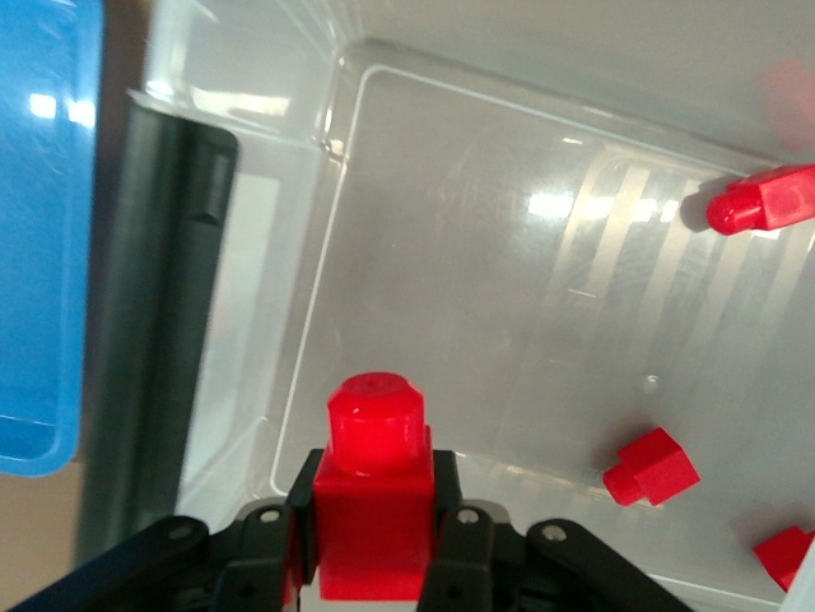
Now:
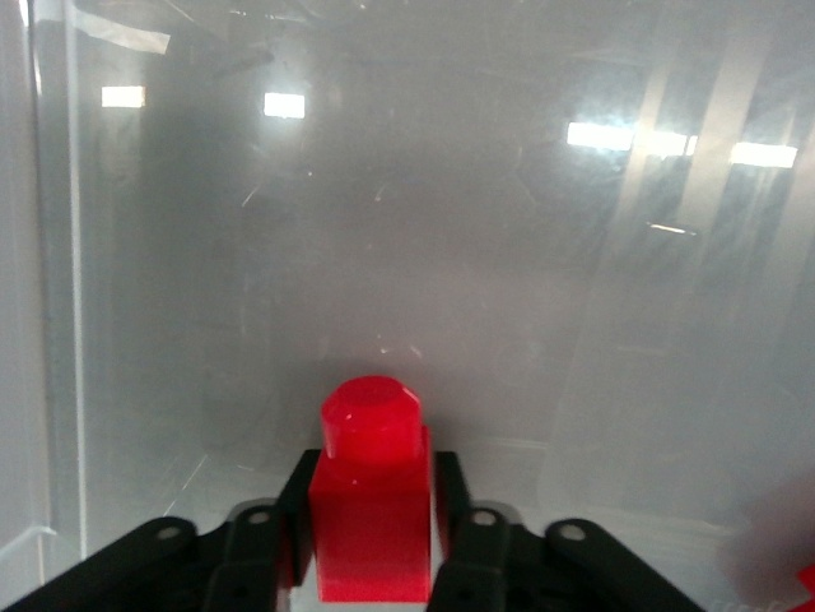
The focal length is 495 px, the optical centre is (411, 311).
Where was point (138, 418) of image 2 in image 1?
[325, 364]
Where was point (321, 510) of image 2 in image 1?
moved
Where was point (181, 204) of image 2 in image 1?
[366, 272]
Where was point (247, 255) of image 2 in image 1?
[390, 295]
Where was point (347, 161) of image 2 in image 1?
[437, 261]
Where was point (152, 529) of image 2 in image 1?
on the gripper
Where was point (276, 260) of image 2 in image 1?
[402, 298]
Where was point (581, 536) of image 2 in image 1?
on the gripper
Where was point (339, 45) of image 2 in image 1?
[440, 219]
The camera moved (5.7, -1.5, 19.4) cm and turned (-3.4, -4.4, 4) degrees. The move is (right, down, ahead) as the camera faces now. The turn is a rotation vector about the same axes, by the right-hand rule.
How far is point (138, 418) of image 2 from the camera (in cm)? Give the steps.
Same point in image 1: (325, 364)
Lens distortion: small
Corrected for the turn = (325, 364) rotated by (3.4, 4.4, -4) degrees = (367, 339)
Disparity in x = 367 − 138 = 229 px
Pixels from centre = 367 − 411 = -44 px
Depth = (focal length × move right − pixels from centre × move ahead) / disparity = (495 × 5.7 − (-44) × 19.4) / 229 = (2821.5 − (-853.6)) / 229 = 3675.1 / 229 = 16.0 cm
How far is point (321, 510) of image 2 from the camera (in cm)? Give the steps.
Same point in image 1: it moved, so can't triangulate
Depth by eye ≈ 12.6 cm
